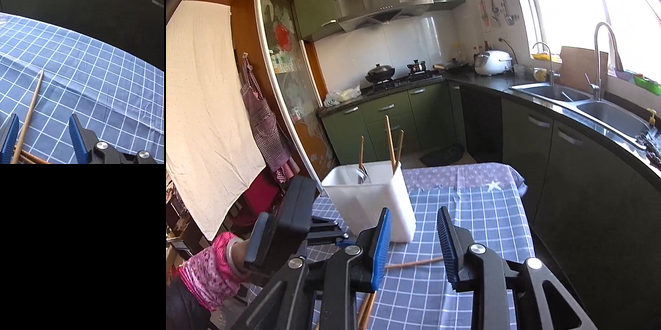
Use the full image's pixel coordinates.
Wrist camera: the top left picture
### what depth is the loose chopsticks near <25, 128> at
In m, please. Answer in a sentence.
The camera is separated from the loose chopsticks near <25, 128> by 0.187 metres.

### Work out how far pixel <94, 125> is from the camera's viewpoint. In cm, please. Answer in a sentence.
From the lens, pixel <94, 125> is about 21.5 centimetres away.

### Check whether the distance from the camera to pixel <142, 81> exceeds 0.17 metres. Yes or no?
Yes.

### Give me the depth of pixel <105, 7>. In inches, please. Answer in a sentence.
Looking through the camera, pixel <105, 7> is about 27.5 inches away.

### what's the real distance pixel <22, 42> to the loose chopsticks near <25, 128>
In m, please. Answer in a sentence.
A straight line from pixel <22, 42> to the loose chopsticks near <25, 128> would be 0.190 metres long.

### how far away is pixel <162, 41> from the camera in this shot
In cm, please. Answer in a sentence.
Along the camera's viewing axis, pixel <162, 41> is 87.7 centimetres out.

